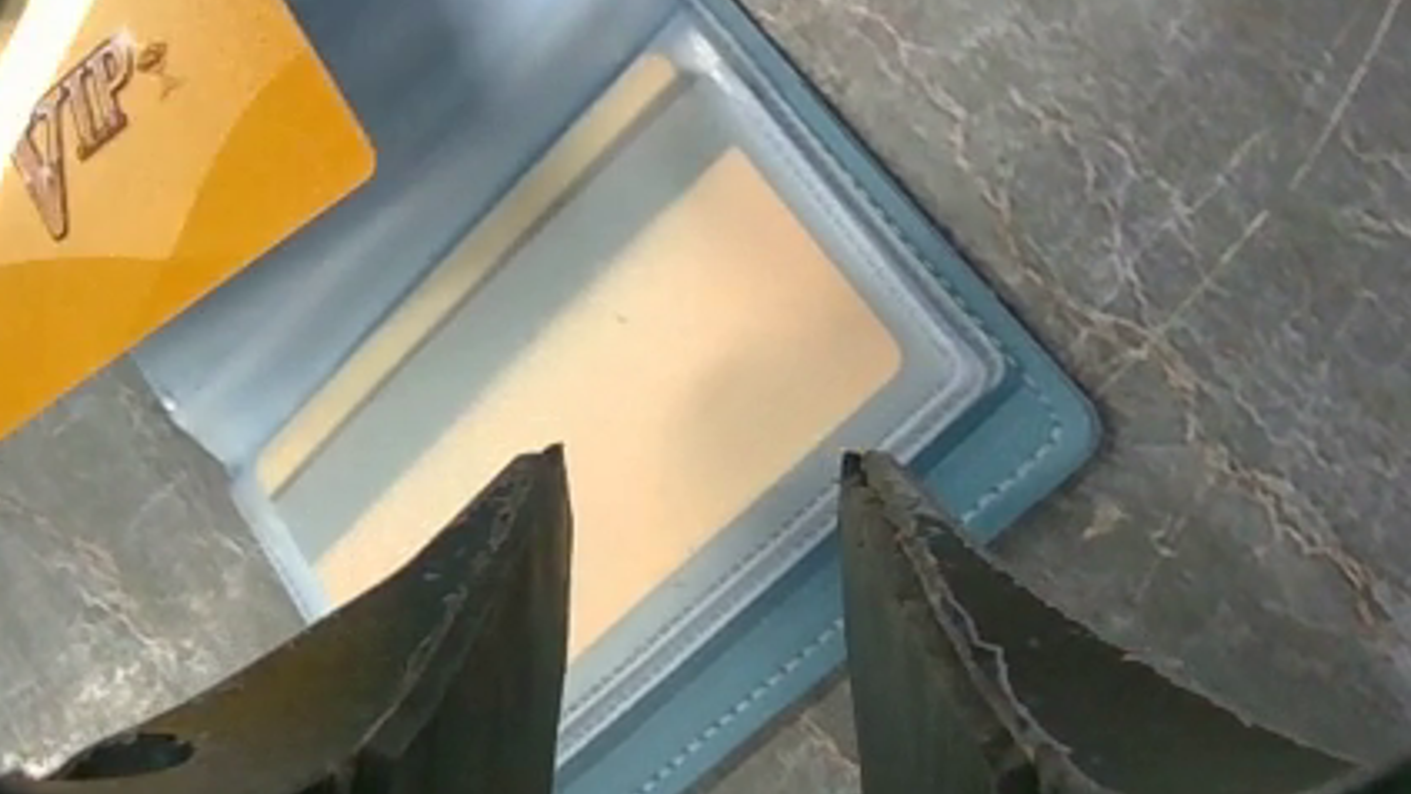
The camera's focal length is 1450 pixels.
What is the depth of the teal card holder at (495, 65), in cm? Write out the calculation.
True size ≈ 9.9 cm
Edges: (225, 469), (745, 15)
Size in the image = sqrt((745 - 225)^2 + (469 - 15)^2) = 690 px
Distance from the camera = focal length * true size / size in the image = 1450 * 9.9 / 690 = 20.8 cm
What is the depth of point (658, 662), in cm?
18.1
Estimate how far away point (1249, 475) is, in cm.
16.3
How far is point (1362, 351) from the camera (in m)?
0.159
